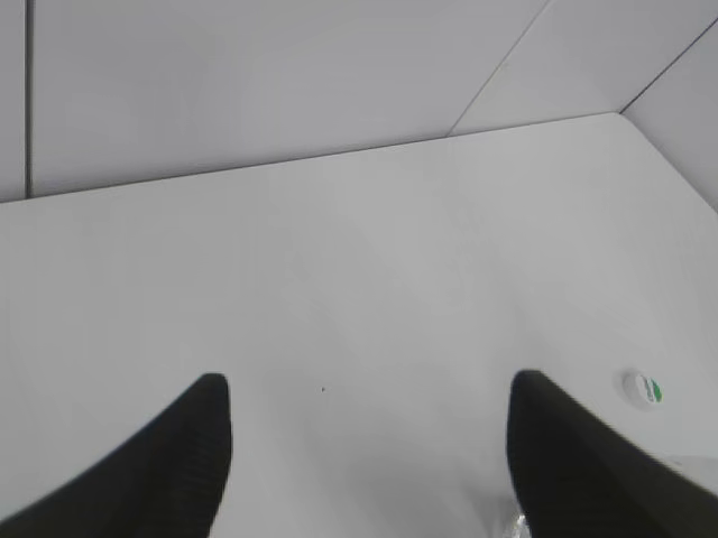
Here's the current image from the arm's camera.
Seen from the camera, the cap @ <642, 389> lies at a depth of 48.5 centimeters.
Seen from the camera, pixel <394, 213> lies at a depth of 49.3 centimeters.
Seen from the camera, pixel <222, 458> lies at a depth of 11.2 centimeters.
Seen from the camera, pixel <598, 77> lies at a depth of 67.5 centimeters.
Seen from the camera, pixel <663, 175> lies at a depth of 76.7 centimeters.
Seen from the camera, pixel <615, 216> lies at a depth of 65.0 centimeters.
